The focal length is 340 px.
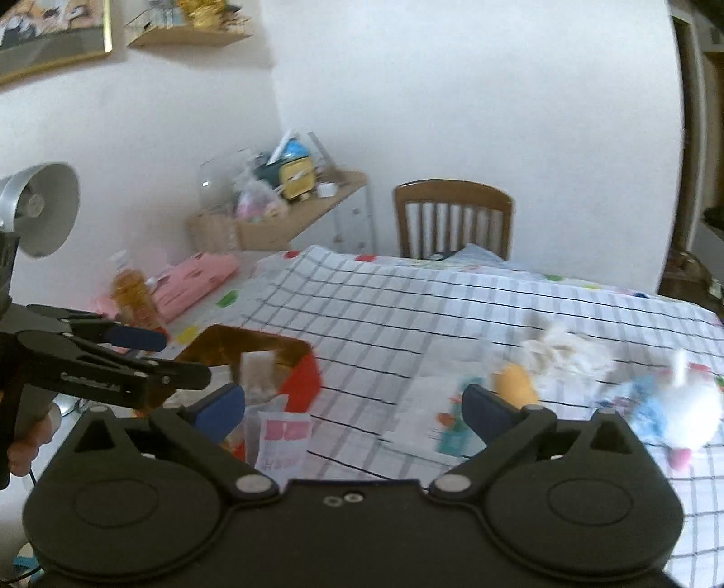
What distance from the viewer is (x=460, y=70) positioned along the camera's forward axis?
910 millimetres

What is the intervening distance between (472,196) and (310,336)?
83.1 centimetres

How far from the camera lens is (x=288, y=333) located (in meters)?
0.53

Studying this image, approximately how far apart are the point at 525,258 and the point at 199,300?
1.16 meters

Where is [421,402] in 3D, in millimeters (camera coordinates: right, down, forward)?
(70, 102, 353)

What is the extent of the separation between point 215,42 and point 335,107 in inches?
21.24

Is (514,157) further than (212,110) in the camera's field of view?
Yes

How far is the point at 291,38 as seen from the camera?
1.01 metres

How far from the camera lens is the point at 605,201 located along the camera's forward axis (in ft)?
3.11

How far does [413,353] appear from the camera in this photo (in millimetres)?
455

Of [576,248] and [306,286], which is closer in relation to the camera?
[306,286]

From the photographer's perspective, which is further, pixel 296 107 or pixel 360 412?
pixel 296 107

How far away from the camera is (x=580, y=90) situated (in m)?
0.77

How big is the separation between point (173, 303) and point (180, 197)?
1.410 ft

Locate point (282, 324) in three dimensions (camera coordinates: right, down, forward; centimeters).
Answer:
(-12.5, 2.7, 55.4)

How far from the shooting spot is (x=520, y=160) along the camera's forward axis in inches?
39.98

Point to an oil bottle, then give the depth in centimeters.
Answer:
(134, 299), 48.2 centimeters

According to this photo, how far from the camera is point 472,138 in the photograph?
104.0 centimetres
